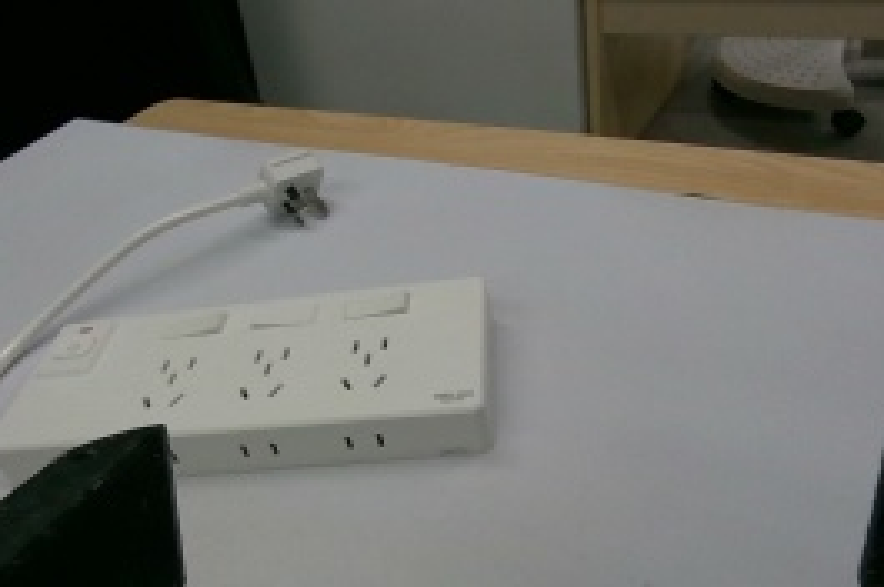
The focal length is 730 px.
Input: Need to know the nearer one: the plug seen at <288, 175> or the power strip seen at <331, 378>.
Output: the power strip
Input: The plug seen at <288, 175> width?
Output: about 3.3 cm
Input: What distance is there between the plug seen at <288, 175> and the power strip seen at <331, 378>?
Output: about 18.4 cm
